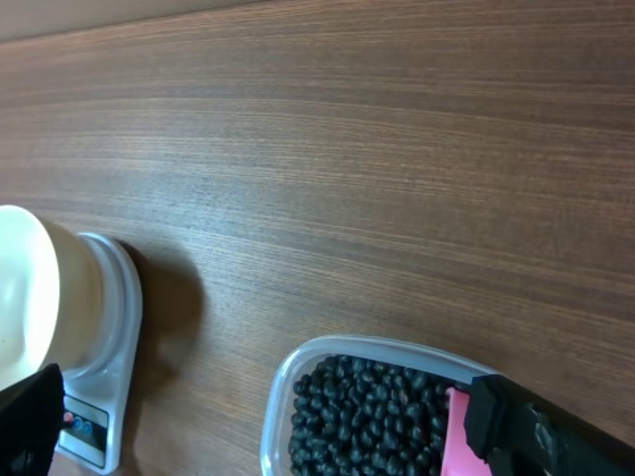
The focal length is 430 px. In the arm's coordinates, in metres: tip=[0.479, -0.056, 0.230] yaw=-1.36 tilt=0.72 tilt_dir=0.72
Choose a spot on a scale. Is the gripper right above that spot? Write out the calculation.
Scale: at (95, 381)
Spot straight below the gripper: (389, 347)
Offset right in the picture ≈ -0.279 m
Offset up in the picture ≈ -0.046 m
Picture right, in the arm's axes = (cos(yaw), sin(yaw)) = (cos(-1.36), sin(-1.36)) = (0.209, -0.978)
Picture up, in the arm's axes = (-sin(yaw), cos(yaw)) = (0.978, 0.209)
Move = offset right · picture right + offset up · picture up = -0.279 · (0.209, -0.978) + (-0.046) · (0.978, 0.209) = (-0.103, 0.263) m
Goal = tip + move = (0.479, -0.056) + (-0.103, 0.263) = (0.376, 0.207) m
Distance to move = √((-0.103)² + 0.263²) = 0.282 m
Lined up (within 0.02 m)? 0.282 ≥ 0.02, so no
